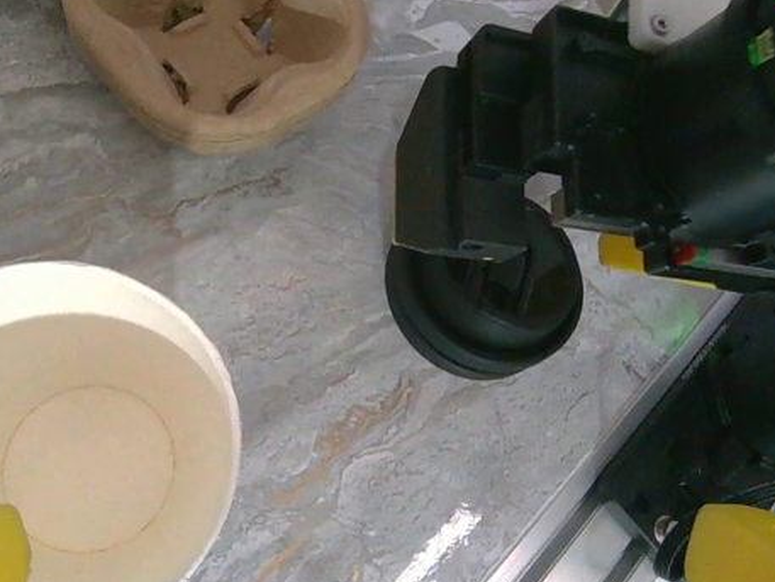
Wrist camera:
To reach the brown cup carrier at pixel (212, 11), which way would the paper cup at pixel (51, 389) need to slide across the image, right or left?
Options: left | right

right

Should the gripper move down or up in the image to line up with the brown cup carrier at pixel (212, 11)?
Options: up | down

up

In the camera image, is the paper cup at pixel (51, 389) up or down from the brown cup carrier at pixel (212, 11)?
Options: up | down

down

